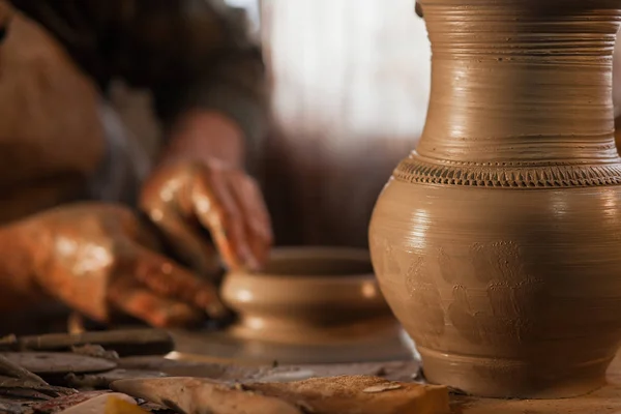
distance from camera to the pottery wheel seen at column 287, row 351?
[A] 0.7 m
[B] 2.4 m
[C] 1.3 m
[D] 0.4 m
[C]
